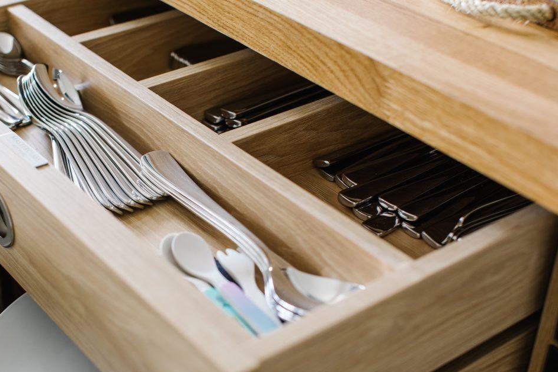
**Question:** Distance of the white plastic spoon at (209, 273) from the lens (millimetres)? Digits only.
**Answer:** 848

